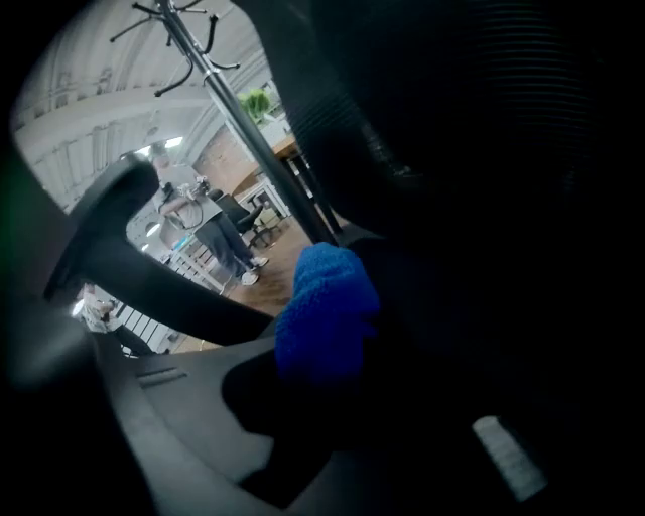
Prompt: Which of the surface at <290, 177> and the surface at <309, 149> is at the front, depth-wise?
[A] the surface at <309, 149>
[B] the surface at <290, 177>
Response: A

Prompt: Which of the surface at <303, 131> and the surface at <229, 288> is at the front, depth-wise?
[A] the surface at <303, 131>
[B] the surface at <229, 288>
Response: A

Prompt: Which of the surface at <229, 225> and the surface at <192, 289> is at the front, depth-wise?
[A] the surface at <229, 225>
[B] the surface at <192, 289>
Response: B

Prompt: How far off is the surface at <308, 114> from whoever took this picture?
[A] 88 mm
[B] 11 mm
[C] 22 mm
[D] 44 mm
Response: A

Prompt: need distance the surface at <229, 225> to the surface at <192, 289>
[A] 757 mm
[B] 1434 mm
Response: B

